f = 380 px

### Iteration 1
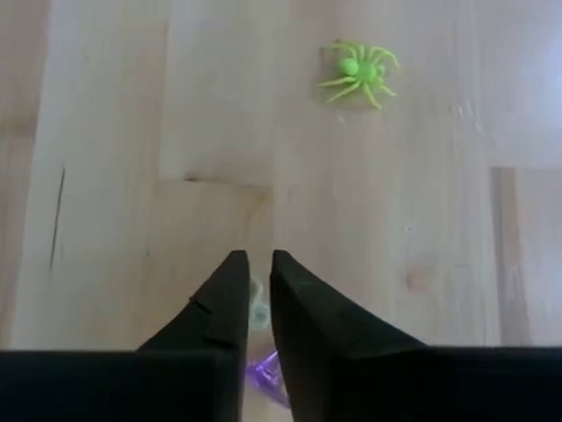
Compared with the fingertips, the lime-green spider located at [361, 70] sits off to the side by 4.2 cm right.

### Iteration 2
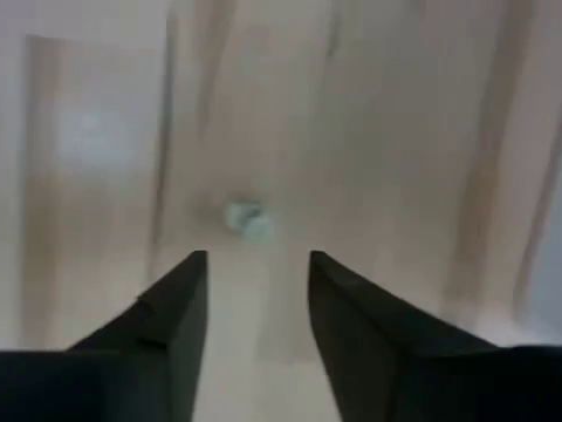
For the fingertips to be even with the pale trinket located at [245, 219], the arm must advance 3.3 cm.

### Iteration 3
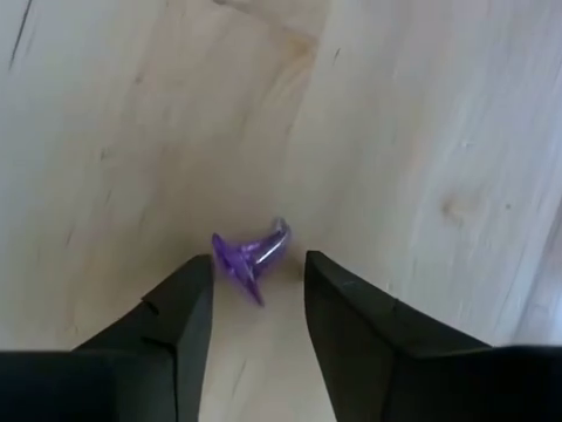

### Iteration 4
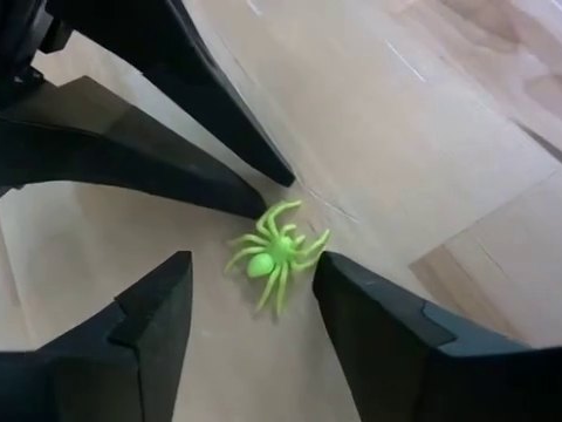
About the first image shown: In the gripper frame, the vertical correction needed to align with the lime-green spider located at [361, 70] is 5.4 cm up.
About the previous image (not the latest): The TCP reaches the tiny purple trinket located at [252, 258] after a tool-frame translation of 0.4 cm left, 0.6 cm up and 0.2 cm back.
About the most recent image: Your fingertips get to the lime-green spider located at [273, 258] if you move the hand 0.3 cm right, 0.2 cm up and 0.5 cm forward.
